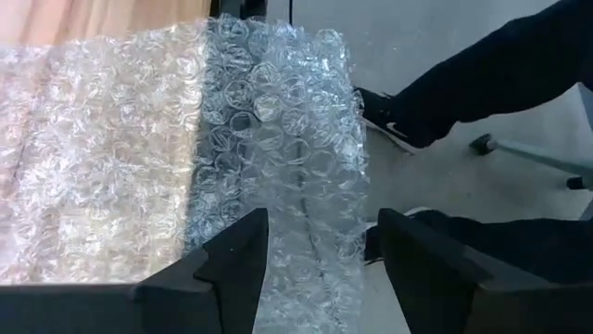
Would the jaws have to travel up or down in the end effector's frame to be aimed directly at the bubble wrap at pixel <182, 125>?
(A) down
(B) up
(B)

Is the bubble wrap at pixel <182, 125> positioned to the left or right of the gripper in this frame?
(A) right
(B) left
(B)

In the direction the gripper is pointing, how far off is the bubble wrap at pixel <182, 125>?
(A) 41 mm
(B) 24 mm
(A)

